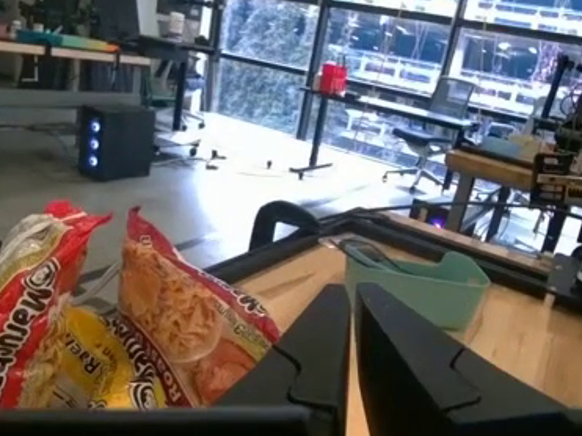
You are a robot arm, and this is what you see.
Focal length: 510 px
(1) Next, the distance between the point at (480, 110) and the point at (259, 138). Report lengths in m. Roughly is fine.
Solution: That's roughly 2.3m.
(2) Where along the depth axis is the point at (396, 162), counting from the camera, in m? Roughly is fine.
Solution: Looks like 5.0m.
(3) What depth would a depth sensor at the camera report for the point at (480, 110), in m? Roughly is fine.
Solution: Looks like 4.5m.
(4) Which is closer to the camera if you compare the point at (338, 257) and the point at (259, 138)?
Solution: It looks like the point at (338, 257) is nearer.
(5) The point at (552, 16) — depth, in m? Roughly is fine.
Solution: Depth: 4.2m.
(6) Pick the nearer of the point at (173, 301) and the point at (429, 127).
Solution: Pretty sure it's the point at (173, 301).
